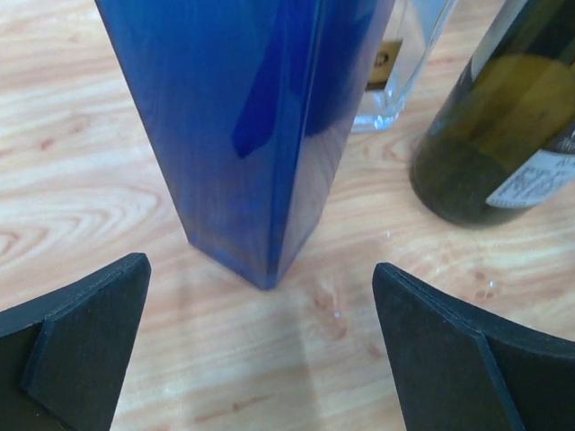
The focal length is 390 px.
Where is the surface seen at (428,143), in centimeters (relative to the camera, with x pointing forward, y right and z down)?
(22.9, 8.1, -4.2)

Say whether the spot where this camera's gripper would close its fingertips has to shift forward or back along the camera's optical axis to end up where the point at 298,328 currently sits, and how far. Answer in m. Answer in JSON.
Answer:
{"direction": "forward", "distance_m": 0.059}

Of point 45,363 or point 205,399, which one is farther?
point 205,399

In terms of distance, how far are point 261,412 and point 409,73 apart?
20.0cm

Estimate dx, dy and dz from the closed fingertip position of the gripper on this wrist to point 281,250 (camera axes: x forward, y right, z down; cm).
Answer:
(1.7, 0.8, -0.5)

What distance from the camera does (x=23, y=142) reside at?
0.25 metres

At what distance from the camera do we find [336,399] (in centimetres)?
19.3

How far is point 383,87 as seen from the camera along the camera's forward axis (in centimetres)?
23.2

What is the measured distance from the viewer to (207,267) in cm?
21.9

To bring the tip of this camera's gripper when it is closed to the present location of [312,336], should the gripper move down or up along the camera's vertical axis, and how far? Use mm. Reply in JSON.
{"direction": "down", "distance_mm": 44}

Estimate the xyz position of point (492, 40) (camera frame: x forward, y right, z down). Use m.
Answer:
(0.163, 0.084, -0.071)

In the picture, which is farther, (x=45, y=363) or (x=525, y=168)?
(x=525, y=168)

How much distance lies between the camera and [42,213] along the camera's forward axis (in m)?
0.23

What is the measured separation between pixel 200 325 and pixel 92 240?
0.08 metres

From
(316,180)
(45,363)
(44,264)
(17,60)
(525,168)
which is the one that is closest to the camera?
(45,363)

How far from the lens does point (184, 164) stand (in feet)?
0.44

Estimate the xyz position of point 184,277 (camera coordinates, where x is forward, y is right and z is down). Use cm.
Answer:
(21.5, -5.8, 3.5)

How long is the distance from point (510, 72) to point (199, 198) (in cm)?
13.3

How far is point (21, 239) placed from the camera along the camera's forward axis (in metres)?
0.22

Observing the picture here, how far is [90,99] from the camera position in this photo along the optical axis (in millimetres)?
266

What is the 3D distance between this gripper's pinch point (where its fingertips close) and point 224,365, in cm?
7.7

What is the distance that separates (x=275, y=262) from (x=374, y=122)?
0.447 ft

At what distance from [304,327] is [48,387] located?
14.4cm

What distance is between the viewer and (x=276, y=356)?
0.656 feet

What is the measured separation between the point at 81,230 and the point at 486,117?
22.1 centimetres

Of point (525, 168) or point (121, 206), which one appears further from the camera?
point (121, 206)

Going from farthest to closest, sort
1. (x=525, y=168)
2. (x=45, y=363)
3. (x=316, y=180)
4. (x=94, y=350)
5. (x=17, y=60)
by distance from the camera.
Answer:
(x=17, y=60) > (x=525, y=168) > (x=316, y=180) > (x=94, y=350) > (x=45, y=363)
